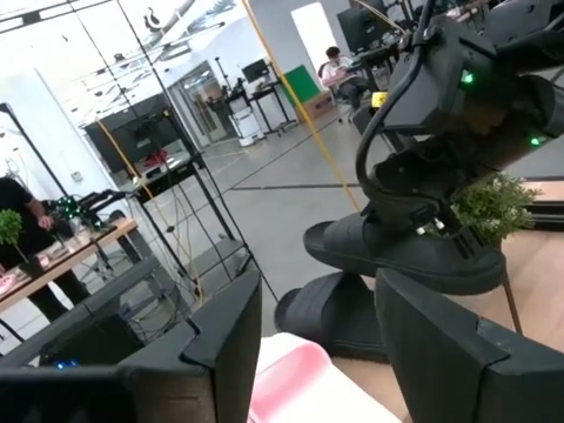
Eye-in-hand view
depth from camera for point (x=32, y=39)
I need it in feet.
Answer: 9.5 ft
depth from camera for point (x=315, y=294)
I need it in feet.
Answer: 1.5 ft
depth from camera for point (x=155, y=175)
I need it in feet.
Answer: 9.1 ft
